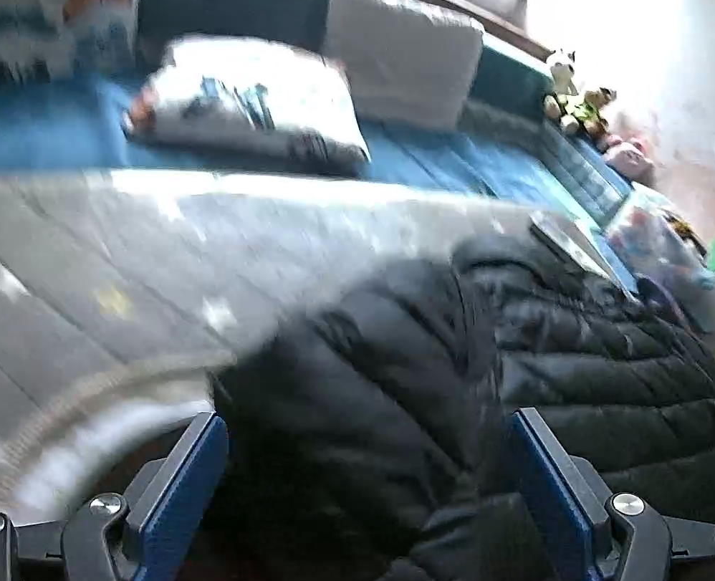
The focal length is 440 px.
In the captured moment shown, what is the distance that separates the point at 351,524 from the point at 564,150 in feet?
6.105

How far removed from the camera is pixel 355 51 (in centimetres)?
128.4

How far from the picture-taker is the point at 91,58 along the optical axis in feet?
3.337

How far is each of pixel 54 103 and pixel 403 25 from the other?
110.9 cm

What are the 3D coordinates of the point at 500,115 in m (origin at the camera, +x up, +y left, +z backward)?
(0.741, -0.604, -1.685)

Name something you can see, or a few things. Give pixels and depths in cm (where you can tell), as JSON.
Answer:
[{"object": "white cushion", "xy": [400, 56], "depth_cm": 132.8}, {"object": "black quilted puffer jacket", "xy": [543, 371]}, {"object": "printed pillow", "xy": [248, 105], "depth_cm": 97.4}, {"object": "blue-sheeted bed", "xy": [27, 128], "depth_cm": 79.5}, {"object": "patterned cushion", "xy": [54, 6], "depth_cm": 83.8}]

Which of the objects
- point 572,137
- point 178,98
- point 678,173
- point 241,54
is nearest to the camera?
point 178,98

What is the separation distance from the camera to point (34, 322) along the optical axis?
244 millimetres

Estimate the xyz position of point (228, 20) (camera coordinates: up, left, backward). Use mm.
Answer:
(852, 412, -1153)

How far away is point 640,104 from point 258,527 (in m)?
2.048

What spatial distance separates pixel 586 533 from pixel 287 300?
0.992ft

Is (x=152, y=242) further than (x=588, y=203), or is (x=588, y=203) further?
(x=588, y=203)

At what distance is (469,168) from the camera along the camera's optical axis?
4.697 feet

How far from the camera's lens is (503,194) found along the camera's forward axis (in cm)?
139.4

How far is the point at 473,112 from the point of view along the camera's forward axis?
1.632 meters

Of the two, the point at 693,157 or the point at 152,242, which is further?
the point at 693,157

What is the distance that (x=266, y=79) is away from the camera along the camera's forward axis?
3.493 feet

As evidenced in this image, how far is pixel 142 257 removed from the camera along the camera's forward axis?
320 millimetres
